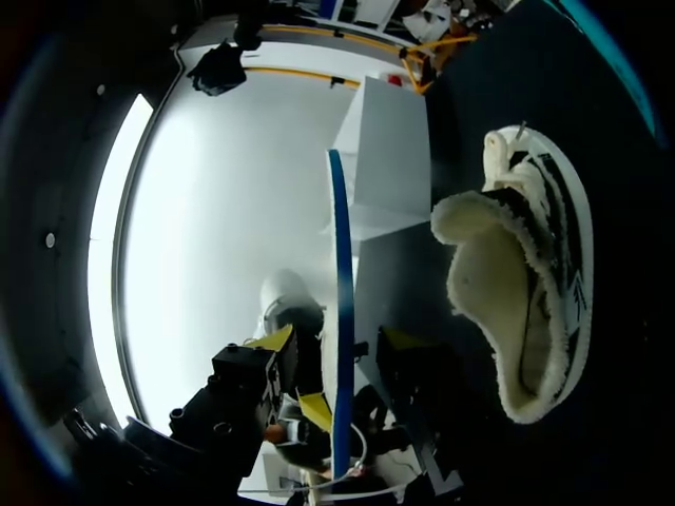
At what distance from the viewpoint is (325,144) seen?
5.186 ft

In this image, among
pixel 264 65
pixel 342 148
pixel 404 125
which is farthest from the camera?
pixel 264 65

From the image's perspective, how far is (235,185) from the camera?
4.757ft

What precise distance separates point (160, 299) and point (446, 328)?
6.189ft

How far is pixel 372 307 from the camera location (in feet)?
1.832

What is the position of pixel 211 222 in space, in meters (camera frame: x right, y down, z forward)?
(-0.914, -0.194, 1.415)

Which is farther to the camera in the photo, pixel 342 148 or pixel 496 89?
pixel 342 148

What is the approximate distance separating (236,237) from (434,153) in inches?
55.68

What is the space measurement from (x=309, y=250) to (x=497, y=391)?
1.449 meters

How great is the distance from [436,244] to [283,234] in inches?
51.32

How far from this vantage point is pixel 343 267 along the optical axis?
0.082m

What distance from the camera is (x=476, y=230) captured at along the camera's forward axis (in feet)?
0.452

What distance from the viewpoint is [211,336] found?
1386mm

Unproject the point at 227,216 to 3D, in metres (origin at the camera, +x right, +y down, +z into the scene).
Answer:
(-0.791, -0.237, 1.438)

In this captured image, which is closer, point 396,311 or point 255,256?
point 396,311

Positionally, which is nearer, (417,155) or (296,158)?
(417,155)

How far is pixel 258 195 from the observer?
4.867 feet

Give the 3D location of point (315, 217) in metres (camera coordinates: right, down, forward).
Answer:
(-0.162, -0.228, 1.561)

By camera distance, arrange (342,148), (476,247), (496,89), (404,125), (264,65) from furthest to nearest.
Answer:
(264,65), (342,148), (404,125), (496,89), (476,247)

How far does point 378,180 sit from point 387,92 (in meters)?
0.208

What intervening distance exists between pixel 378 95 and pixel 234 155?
4.765 feet

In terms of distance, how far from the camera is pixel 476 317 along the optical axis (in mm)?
139

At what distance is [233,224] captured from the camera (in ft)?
4.749
